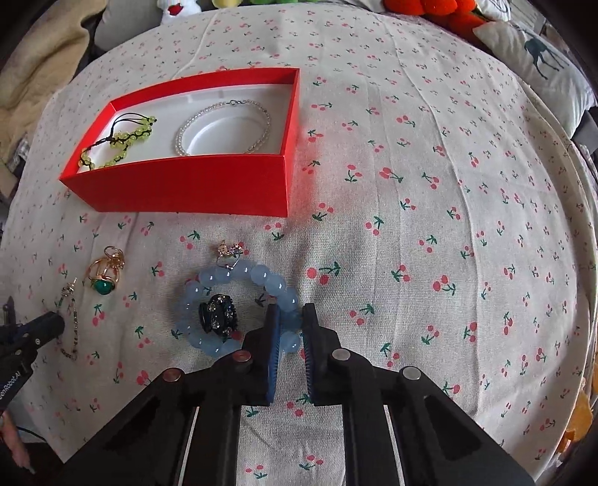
- farther from camera: the small gold earring at (222, 252) or the red box at (186, 186)? Answer in a sentence.
- Of the two, the small gold earring at (222, 252) and the red box at (186, 186), the farther is the small gold earring.
- Given the surface at (447, 200) and the surface at (327, 347), return the one farther from the camera. Answer in a sentence.
- Checking the surface at (447, 200) against the surface at (327, 347), the farther from the camera turns out to be the surface at (447, 200).
- The black sparkly clip at (219, 314) closer than 28 centimetres to the lens? (Y/N)
- Y
- How far into the scene is the surface at (301, 140), counting from the camera, in cm? Answer in a sentence.
- Relative to the camera, the surface at (301, 140) sits at a depth of 16.2 centimetres.
